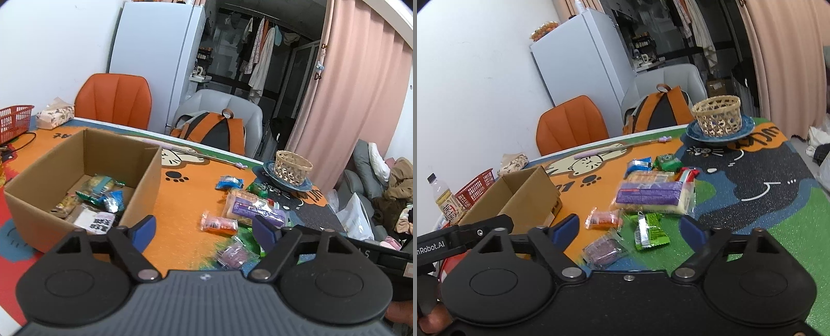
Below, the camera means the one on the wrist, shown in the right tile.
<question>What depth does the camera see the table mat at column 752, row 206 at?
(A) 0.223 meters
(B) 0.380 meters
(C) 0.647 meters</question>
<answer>A</answer>
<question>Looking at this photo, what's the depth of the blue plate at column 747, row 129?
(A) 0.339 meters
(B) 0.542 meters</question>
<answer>A</answer>
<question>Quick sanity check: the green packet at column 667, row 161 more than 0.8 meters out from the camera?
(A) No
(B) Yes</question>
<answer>A</answer>
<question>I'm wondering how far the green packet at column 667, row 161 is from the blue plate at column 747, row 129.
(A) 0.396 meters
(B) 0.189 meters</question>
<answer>B</answer>
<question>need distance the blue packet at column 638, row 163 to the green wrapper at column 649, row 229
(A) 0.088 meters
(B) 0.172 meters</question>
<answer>B</answer>
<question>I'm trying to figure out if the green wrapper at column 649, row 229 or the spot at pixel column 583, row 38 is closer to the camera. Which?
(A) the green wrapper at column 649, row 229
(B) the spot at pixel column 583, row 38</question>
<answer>A</answer>
